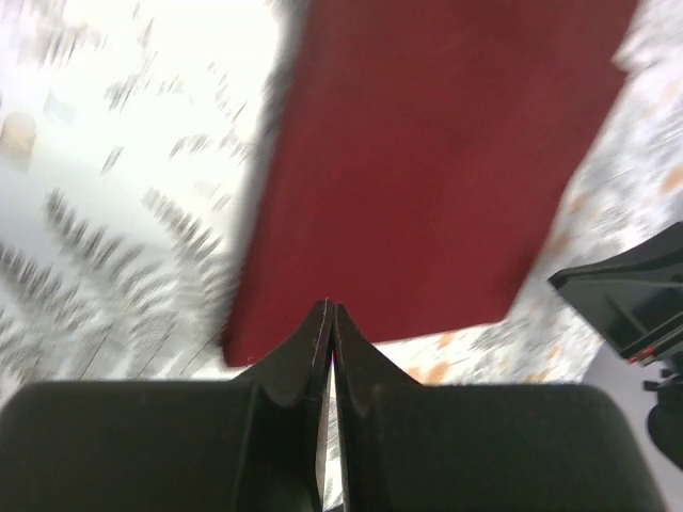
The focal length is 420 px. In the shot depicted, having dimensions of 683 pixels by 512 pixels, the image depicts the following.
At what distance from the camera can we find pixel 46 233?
5.18 inches

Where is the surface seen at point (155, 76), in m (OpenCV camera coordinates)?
(-0.056, -0.058, 0.132)

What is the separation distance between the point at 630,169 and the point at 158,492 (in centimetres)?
49.3

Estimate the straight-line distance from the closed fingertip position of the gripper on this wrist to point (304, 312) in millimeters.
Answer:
60

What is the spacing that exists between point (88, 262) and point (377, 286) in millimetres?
145

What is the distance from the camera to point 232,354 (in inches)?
7.68

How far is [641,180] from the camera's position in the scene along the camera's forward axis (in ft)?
1.437

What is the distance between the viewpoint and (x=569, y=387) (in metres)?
0.033

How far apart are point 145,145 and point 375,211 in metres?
0.110

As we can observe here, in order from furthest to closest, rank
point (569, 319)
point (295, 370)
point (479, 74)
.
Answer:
point (569, 319), point (479, 74), point (295, 370)

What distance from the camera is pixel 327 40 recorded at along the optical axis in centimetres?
15.8

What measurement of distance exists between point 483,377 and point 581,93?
10.17 inches

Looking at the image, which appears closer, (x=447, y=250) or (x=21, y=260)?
(x=21, y=260)

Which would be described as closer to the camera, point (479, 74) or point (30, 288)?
point (30, 288)

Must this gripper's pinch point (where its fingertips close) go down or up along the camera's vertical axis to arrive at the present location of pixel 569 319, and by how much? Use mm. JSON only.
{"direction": "down", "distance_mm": 52}

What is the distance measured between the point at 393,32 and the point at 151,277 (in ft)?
0.446

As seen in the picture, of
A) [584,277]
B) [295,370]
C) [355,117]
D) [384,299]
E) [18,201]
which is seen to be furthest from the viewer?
[584,277]

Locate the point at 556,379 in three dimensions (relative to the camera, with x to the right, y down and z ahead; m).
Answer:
(0.305, 0.163, 0.566)

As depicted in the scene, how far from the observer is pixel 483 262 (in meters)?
0.305

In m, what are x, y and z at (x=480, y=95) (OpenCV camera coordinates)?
(0.078, -0.087, 0.220)

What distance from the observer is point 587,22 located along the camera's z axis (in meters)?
0.252

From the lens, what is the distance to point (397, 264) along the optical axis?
0.241 meters

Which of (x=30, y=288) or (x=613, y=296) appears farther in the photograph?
(x=613, y=296)

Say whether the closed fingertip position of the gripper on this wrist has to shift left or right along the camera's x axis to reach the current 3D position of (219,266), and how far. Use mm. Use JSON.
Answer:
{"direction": "left", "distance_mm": 46}

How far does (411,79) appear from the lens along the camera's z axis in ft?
0.605

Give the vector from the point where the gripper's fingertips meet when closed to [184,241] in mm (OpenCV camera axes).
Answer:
(-56, -25, 12)

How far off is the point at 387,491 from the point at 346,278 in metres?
0.191
